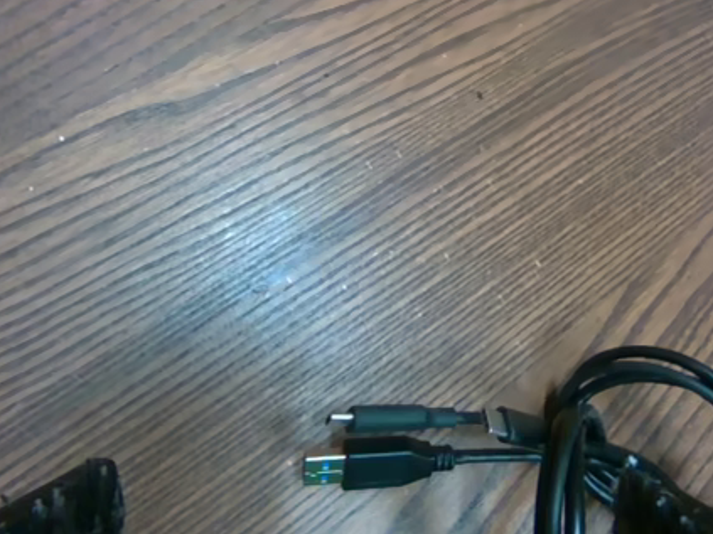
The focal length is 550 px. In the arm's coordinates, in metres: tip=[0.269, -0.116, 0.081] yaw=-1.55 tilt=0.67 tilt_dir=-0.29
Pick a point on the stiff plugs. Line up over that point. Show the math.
Stiff plugs: at (385, 464)
Spot straight below the gripper: (317, 452)
Error right in the picture: about 0.021 m
Error up in the picture: about -0.003 m
Picture right, in the arm's axes = (cos(yaw), sin(yaw)) = (cos(-1.55), sin(-1.55)) = (0.021, -1.000)
Picture up, in the arm's axes = (-sin(yaw), cos(yaw)) = (1.000, 0.021)
Move = error right * picture right + error up * picture up = 0.021 * (0.021, -1.000) + (-0.003) * (1.000, 0.021) = (-0.003, -0.021) m
Goal = tip + move = (0.269, -0.116) + (-0.003, -0.021) = (0.266, -0.137) m
Length of the move = sqrt((-0.003)^2 + (-0.021)^2) = 0.021 m
Already lined up (within 0.02 m)? 0.021 >= 0.02, so no
